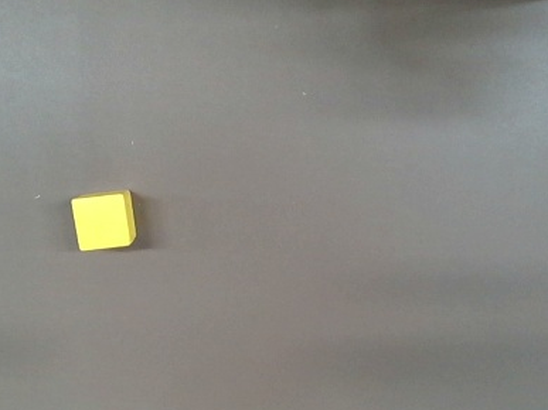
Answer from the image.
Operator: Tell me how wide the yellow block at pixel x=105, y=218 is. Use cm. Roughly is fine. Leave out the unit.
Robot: 5
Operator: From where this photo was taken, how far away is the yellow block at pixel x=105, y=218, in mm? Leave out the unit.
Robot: 518
